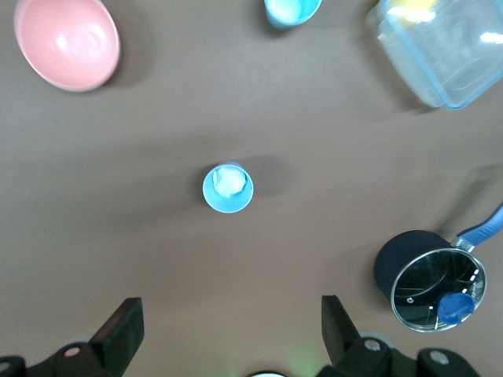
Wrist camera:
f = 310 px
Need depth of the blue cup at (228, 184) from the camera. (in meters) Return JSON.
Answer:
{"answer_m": 0.527}
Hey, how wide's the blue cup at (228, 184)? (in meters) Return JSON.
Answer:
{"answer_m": 0.084}
